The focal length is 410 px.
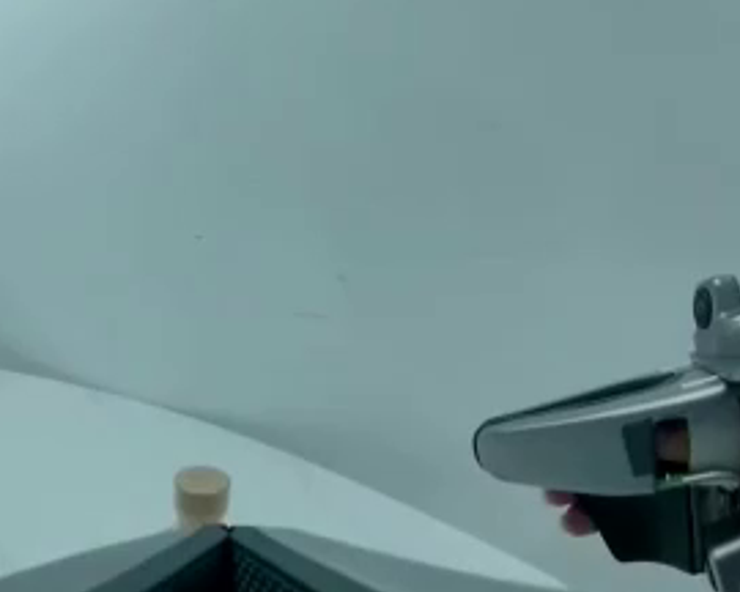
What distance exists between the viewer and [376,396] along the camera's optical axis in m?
0.479

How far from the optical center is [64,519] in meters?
0.243

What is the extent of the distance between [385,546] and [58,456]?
0.337m

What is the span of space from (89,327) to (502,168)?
1.956 ft

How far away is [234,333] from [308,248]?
5.60 inches

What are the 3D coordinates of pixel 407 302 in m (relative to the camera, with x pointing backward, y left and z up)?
(-0.472, -0.041, -0.007)

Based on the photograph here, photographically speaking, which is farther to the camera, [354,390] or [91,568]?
[354,390]

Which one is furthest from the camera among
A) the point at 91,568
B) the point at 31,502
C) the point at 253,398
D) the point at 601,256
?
the point at 253,398

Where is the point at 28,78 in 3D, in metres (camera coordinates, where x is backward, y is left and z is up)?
(-0.534, 0.576, 0.420)

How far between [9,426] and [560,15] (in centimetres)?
80.1

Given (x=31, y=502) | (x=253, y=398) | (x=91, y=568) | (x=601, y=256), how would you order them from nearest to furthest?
(x=91, y=568) < (x=31, y=502) < (x=601, y=256) < (x=253, y=398)

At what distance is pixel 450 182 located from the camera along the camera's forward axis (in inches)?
18.21

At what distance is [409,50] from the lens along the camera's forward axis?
46.2 cm

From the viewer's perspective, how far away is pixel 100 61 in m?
0.513

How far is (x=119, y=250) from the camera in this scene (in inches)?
20.37

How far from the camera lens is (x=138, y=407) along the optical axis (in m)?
0.502

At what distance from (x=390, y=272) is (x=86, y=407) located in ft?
1.432

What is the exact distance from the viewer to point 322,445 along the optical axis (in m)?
0.487

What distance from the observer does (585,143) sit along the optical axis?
444mm

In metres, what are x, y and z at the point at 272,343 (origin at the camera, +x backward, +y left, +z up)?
(-0.493, 0.115, -0.058)

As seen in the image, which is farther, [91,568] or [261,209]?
[261,209]

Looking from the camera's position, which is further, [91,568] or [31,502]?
[31,502]

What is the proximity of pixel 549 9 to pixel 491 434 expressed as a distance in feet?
1.582
